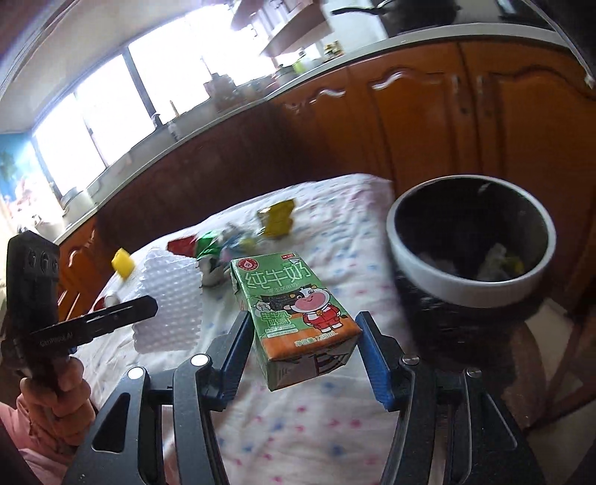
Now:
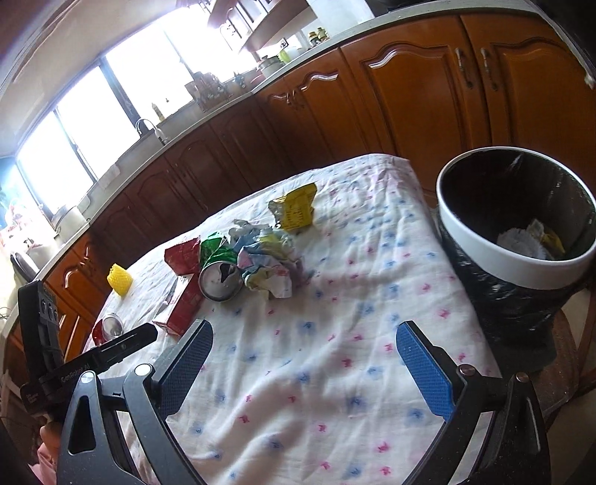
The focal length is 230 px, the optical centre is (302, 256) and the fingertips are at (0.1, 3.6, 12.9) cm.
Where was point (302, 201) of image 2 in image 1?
[283, 213]
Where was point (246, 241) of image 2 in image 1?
[232, 241]
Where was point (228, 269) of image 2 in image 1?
[216, 263]
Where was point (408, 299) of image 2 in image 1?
[343, 299]
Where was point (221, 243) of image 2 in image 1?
[213, 241]
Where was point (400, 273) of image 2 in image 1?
[344, 279]
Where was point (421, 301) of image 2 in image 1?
[354, 301]
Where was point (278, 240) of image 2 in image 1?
[255, 243]
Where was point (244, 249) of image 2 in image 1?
[227, 248]
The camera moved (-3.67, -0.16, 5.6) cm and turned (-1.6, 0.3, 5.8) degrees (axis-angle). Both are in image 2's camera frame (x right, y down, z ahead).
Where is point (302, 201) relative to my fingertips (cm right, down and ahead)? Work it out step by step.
Same point in image 1: (283, 213)
Lens distortion: small
Corrected for the turn = (283, 213) rotated by (1.6, -0.3, -5.8) degrees = (277, 209)
Parallax in x = 277 - 302 = -25 px
Pixels from centre = 277 - 302 = -25 px
Depth = (focal length * move right - pixels from centre * move ahead) / parallax = (230 * (-3.67) - (-25) * 5.6) / (-25) = (-844.1 - (-140)) / (-25) = -704.1 / (-25) = 28.2 cm
Right of the camera = (x - centre x) * depth / focal length = (302 - 302) * 28.2 / 230 = 0.0 cm
Down from the camera = (y - centre y) * depth / focal length = (201 - 256) * 28.2 / 230 = -6.7 cm
Offset = (right, down, depth) - fingertips = (0.0, -6.7, 28.2) - (0.1, 3.6, 12.9) = (-0.1, -10.3, 15.3) cm
Is that point where the fingertips would close? no
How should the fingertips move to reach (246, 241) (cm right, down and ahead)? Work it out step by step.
Same point in image 1: (232, 241)
Lens distortion: small
Corrected for the turn = (232, 241) rotated by (1.6, -0.3, -5.8) degrees = (229, 242)
Parallax in x = 229 - 246 = -17 px
Pixels from centre = 229 - 302 = -73 px
Depth = (focal length * move right - pixels from centre * move ahead) / parallax = (230 * (-3.67) - (-73) * 5.6) / (-17) = (-844.1 - (-408.8)) / (-17) = -435.3 / (-17) = 25.6 cm
Right of the camera: about -6.4 cm
Down from the camera: about -1.6 cm
Offset = (right, down, depth) - fingertips = (-6.4, -1.6, 25.6) - (0.1, 3.6, 12.9) = (-6.5, -5.2, 12.7) cm
Is that point where the fingertips would close? no
